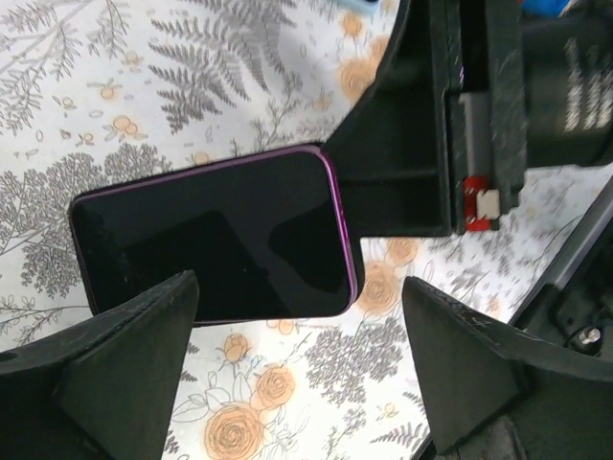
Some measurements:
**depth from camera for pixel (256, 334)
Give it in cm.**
About 29.0 cm.

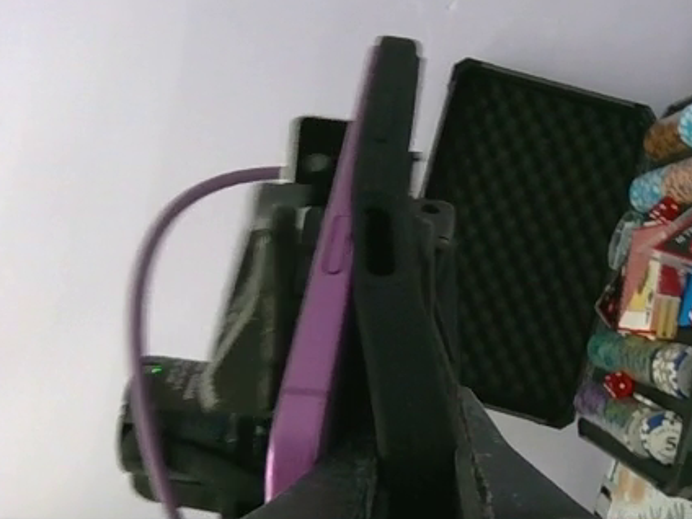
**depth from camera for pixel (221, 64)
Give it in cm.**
About 75.1 cm.

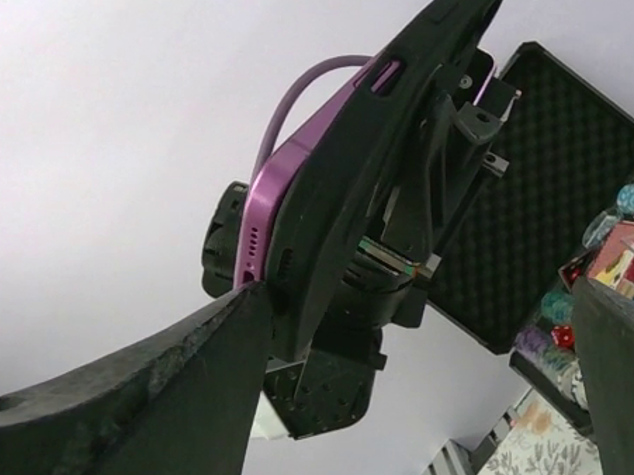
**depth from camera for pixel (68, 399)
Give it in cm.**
About 8.3 cm.

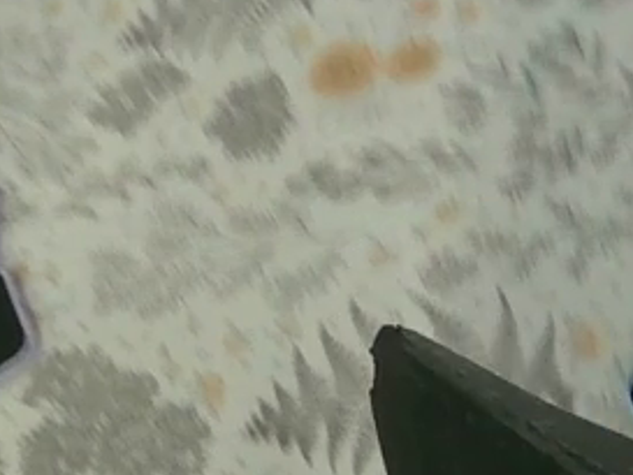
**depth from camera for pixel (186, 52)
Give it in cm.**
About 65.5 cm.

